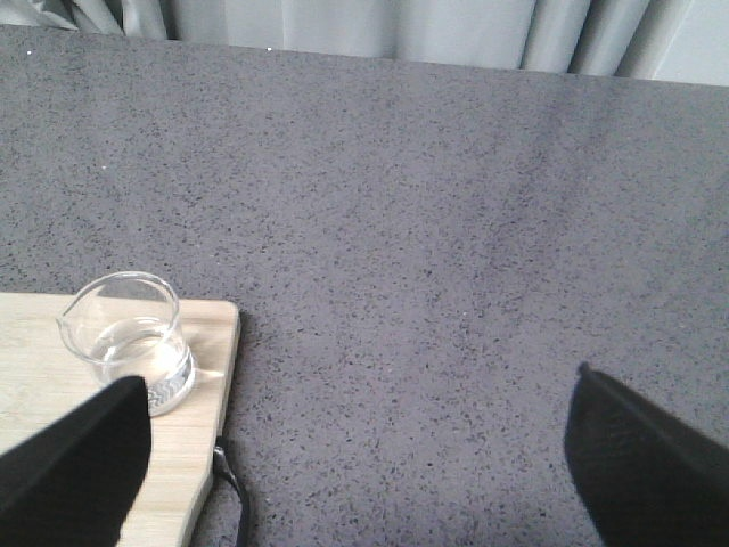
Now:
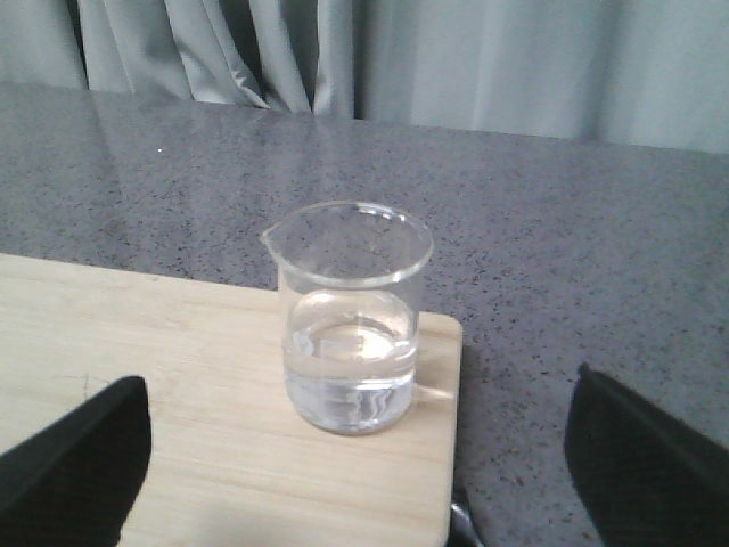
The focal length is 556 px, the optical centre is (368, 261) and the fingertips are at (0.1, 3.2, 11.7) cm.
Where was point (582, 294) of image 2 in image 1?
[341, 252]
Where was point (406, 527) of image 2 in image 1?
[183, 474]
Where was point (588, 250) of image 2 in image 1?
[356, 203]
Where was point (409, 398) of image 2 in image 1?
[192, 382]
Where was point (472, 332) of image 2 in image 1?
[254, 301]
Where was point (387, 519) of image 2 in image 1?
[173, 471]
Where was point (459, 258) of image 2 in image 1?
[254, 224]
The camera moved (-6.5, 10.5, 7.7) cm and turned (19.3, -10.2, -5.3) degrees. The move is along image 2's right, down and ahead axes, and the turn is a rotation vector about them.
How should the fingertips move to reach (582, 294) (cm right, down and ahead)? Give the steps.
Match in image 1: (341, 252)
Lens distortion: small
Corrected for the turn = (341, 252) rotated by (-19.3, 10.2, 5.3) degrees = (434, 449)
Shift in y = 449 - 294 = 155 px
Pixels from centre = 449 - 261 = 188 px
Depth = (focal length · move down - pixels from centre · move ahead) / shift = (556 · 10.5 - 188 · 7.7) / 155 = (5838 - 1447.6) / 155 = 4390.4 / 155 = 28.3 cm
Right of the camera = (x - centre x) · depth / focal length = (582 - 368) · 28.3 / 556 = 10.9 cm
Down from the camera = (y - centre y) · depth / focal length = (294 - 261) · 28.3 / 556 = 1.7 cm
From the fingertips = (right, down, depth) - fingertips = (10.9, 1.7, 28.3) - (0.1, 3.2, 11.7) = (10.8, -1.5, 16.6) cm
Is that point where the fingertips would close? no
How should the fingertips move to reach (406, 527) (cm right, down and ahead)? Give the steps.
Match in image 1: (183, 474)
Lens distortion: small
Corrected for the turn = (183, 474) rotated by (-19.3, 10.2, 5.3) degrees = (231, 694)
Shift in x = 231 - 406 = -175 px
Pixels from centre = 231 - 368 = -137 px
Depth = (focal length · move right - pixels from centre · move ahead) / shift = (556 · (-6.5) - (-137) · 7.7) / (-175) = (-3614 - (-1054.9)) / (-175) = -2559.1 / (-175) = 14.6 cm
Right of the camera = (x - centre x) · depth / focal length = (406 - 368) · 14.6 / 556 = 1.0 cm
Down from the camera = (y - centre y) · depth / focal length = (527 - 261) · 14.6 / 556 = 7.0 cm
From the fingertips = (right, down, depth) - fingertips = (1.0, 7.0, 14.6) - (0.1, 3.2, 11.7) = (0.9, 3.8, 2.9) cm
Is that point where the fingertips would close? no
